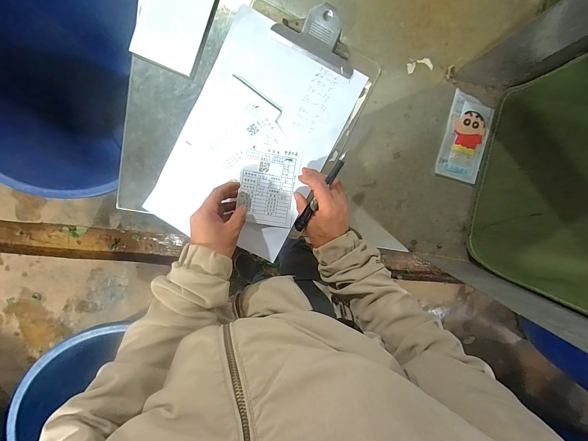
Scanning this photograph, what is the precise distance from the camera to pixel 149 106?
41.8 centimetres

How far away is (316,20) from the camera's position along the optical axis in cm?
39.9

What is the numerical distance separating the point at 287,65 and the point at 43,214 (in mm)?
1302

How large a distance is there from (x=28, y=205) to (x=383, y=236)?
1.457 meters

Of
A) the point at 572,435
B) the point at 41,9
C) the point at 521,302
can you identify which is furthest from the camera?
the point at 572,435

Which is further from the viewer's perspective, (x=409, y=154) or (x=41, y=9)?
(x=41, y=9)

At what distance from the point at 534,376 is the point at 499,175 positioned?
1402mm

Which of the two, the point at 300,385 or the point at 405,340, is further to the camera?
the point at 405,340

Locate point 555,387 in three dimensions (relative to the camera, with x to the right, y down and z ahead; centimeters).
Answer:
(123.8, 78.9, 127.8)

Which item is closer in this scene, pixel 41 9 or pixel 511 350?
pixel 41 9

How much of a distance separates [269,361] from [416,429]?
11.5 cm

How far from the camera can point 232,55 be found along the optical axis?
1.354 feet

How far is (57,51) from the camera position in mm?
795

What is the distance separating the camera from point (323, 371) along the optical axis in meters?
0.217

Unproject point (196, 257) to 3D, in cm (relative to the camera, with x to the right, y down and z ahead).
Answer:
(-12.4, 4.7, 34.2)

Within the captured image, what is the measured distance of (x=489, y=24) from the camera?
43.8 cm

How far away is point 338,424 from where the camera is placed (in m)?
0.182

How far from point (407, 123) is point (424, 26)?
0.154m

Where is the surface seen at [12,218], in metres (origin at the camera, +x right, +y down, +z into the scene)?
(-1.203, -0.007, 1.152)

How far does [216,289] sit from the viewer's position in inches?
13.47

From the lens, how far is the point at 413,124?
1.477 ft

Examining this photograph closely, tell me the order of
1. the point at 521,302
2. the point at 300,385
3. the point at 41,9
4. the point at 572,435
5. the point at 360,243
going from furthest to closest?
the point at 572,435
the point at 41,9
the point at 360,243
the point at 521,302
the point at 300,385

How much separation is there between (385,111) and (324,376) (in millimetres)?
401
